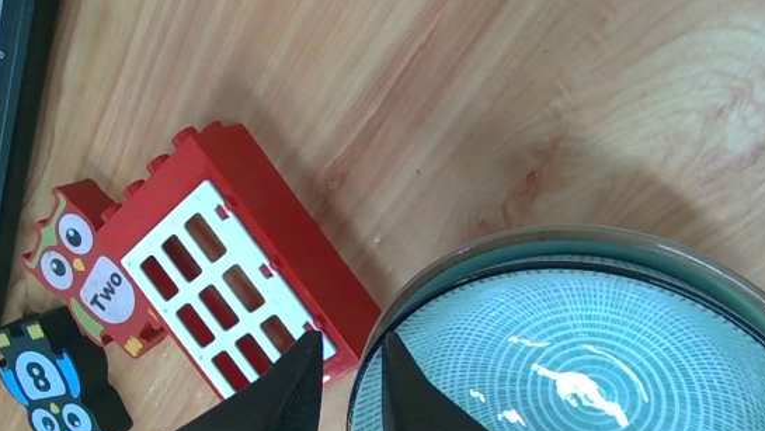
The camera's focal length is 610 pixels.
Question: Along the line the hand is pointing, how far ahead of the fingertips does the red block near <235, 254> lie? A rough figure will do.
Answer: About 5 centimetres

Question: Give the straight-line distance between the pale green bowl near <614, 381> and the tool tip. A rough figure will do.
Answer: About 6 centimetres

Question: How far do the fingertips need to slide left or right to match up with the red block near <235, 254>? A rough figure will do.
Answer: 4 centimetres to the left

